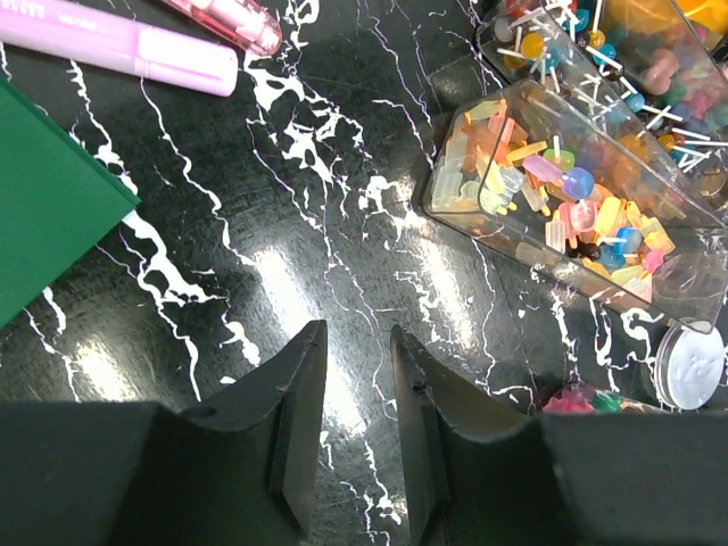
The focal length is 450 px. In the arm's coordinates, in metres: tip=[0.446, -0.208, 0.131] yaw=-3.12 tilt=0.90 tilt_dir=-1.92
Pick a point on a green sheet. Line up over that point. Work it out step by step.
Green sheet: pixel (61, 201)
Spot straight below the gripper: (277, 300)
Error right in the picture ≈ -0.103 m
Error up in the picture ≈ 0.050 m
Picture right, in the arm's axes = (cos(yaw), sin(yaw)) = (cos(-3.12), sin(-3.12)) = (-1.000, -0.022)
Picture up, in the arm's axes = (-sin(yaw), cos(yaw)) = (0.022, -1.000)
Move = error right × picture right + error up × picture up = -0.103 × (-1.000, -0.022) + 0.050 × (0.022, -1.000) = (0.104, -0.048) m
New position = tip + move = (0.446, -0.208) + (0.104, -0.048) = (0.550, -0.256) m
Length of the move = √(0.104² + (-0.048)²) = 0.115 m
Lined up before the move (within 0.02 m)? 0.115 ≥ 0.02, so no
